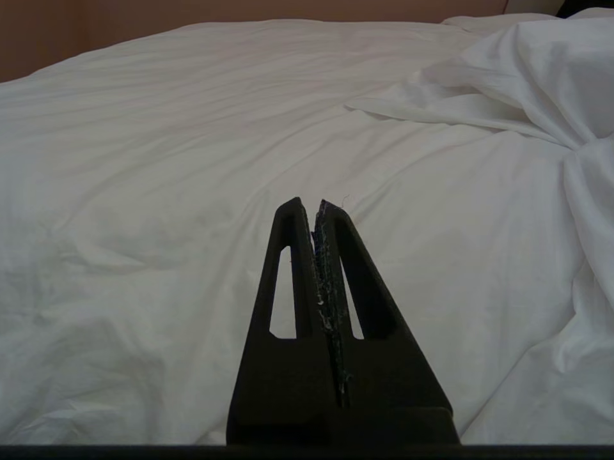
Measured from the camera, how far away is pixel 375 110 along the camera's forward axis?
0.597 meters

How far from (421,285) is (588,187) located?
18.9cm

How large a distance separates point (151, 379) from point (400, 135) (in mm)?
376

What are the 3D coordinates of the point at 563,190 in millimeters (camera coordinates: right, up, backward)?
(255, 40, -421)

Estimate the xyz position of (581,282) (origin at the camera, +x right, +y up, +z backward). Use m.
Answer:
(0.243, -0.047, -0.375)

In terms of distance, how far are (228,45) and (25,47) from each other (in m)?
1.414

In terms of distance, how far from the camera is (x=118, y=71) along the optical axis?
799mm

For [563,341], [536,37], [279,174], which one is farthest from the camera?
[536,37]

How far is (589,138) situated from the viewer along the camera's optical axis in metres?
0.470

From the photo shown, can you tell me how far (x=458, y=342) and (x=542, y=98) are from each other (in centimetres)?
31.9

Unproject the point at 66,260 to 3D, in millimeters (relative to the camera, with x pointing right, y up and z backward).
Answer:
(-226, -29, -374)

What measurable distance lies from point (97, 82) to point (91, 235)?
45.1 centimetres

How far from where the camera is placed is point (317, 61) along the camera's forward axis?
0.945 metres

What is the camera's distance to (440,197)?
0.417m

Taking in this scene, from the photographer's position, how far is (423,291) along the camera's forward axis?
38.3 cm

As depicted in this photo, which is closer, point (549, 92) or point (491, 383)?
point (491, 383)

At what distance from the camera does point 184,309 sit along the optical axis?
36.5 centimetres

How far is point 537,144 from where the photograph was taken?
47.9 cm

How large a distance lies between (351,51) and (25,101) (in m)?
0.793

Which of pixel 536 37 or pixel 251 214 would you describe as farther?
pixel 536 37

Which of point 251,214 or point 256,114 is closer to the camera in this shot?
point 251,214

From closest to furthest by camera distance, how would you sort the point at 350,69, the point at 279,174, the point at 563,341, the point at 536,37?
the point at 563,341, the point at 279,174, the point at 536,37, the point at 350,69

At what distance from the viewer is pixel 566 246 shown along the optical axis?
0.394 m
